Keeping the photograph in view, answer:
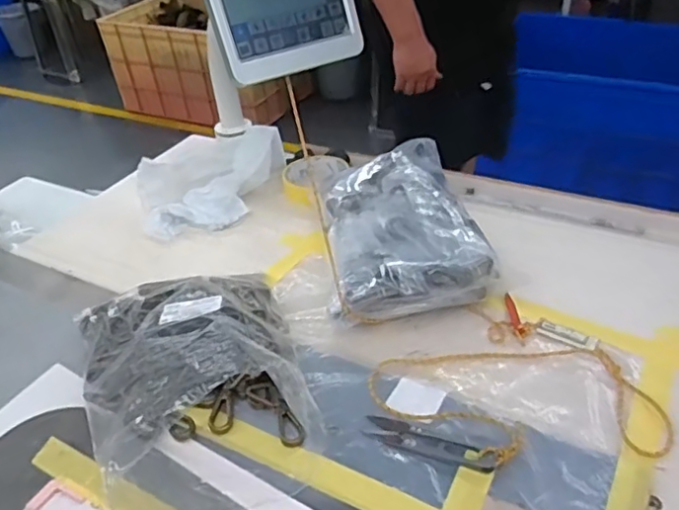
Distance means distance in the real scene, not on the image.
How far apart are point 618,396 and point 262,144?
51.2 cm

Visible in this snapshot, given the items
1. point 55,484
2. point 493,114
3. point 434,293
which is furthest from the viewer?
point 493,114

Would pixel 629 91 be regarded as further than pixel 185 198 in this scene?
Yes

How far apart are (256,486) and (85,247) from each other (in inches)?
16.25

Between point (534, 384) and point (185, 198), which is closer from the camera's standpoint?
point (534, 384)

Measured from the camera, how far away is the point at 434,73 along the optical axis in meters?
1.36

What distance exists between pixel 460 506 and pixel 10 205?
0.92m

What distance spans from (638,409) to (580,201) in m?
0.29

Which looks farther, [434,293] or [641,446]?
[434,293]

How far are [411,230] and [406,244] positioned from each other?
0.02 m

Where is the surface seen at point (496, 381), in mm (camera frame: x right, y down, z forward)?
(132, 106, 507)

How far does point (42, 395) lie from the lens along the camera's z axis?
1.730 ft

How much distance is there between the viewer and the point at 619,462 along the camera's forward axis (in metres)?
0.43

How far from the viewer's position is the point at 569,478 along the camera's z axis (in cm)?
42.7

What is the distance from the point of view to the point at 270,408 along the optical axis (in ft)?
1.62

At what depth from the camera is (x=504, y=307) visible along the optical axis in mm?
578

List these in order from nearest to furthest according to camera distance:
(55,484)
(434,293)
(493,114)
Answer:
(55,484) < (434,293) < (493,114)

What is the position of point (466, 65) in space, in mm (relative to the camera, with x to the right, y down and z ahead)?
(344, -512, 1634)

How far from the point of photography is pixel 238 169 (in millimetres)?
768

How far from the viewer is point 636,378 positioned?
0.50m

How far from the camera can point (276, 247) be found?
2.350 feet

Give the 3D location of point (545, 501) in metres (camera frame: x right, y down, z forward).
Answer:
(0.142, 0.169, 0.414)

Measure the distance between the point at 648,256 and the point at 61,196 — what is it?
878 mm
